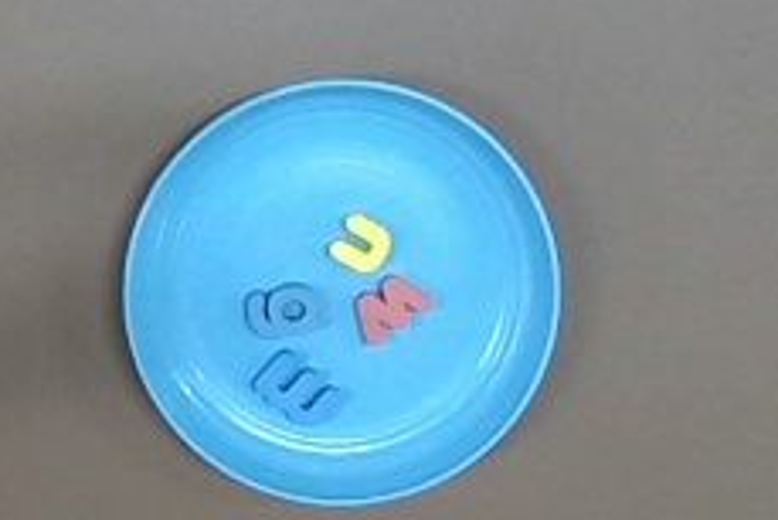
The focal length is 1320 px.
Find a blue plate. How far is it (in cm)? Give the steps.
Pixel: (344, 290)
Edges: (127, 293), (562, 293)
Size in the image = 562 − 127 = 435 px
Real size ≈ 19.8 cm
Distance = focal length × real size ÷ size in the image = 1320 × 19.8 ÷ 435 = 60.1 cm
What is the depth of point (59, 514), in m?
0.635
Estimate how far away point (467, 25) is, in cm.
60.5
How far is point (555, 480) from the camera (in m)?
0.628
